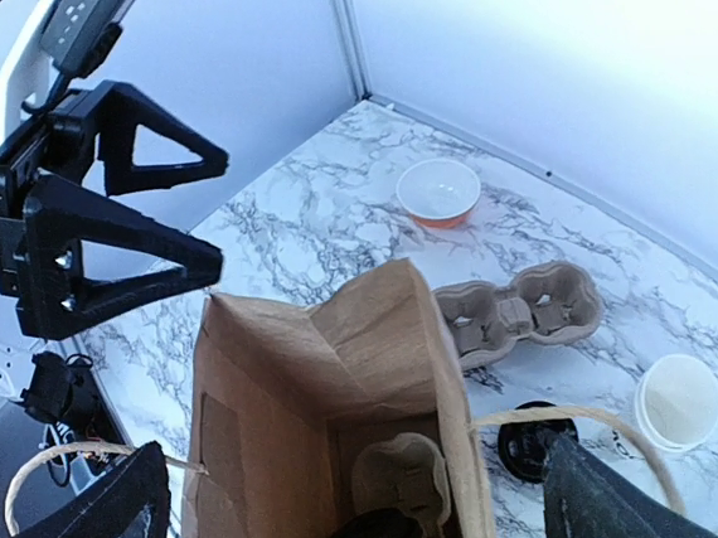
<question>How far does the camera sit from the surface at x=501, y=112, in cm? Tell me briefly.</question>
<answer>The surface at x=501, y=112 lies at roughly 65.6 centimeters from the camera.</answer>
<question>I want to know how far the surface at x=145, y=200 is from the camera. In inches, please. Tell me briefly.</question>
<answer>From the viewpoint of this photo, the surface at x=145, y=200 is 26.4 inches away.</answer>
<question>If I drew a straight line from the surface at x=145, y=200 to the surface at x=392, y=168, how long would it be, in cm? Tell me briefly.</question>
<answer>From the surface at x=145, y=200 to the surface at x=392, y=168 it is 42.3 centimeters.</answer>
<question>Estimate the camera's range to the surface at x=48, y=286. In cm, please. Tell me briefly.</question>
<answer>The surface at x=48, y=286 has a depth from the camera of 13.3 centimeters.</answer>
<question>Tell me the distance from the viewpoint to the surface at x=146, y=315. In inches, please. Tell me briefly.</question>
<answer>From the viewpoint of this photo, the surface at x=146, y=315 is 24.7 inches away.</answer>
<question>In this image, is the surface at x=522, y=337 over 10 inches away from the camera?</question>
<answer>Yes</answer>
